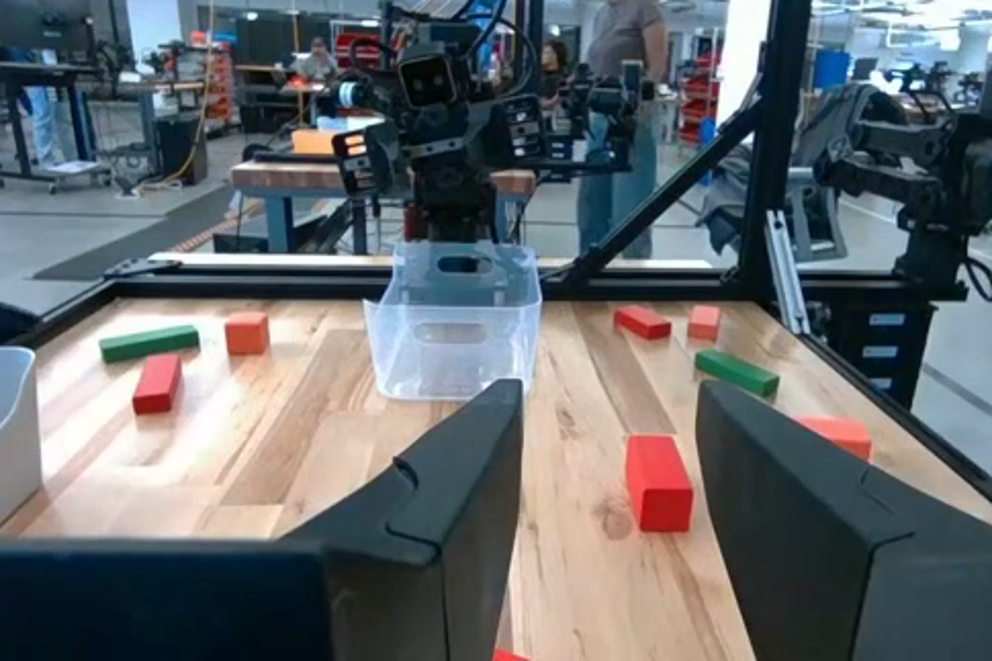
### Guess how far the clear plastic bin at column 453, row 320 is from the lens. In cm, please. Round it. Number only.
50

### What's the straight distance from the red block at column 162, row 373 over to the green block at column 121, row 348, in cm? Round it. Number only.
8

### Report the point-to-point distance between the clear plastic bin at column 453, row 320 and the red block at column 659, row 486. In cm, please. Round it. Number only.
20

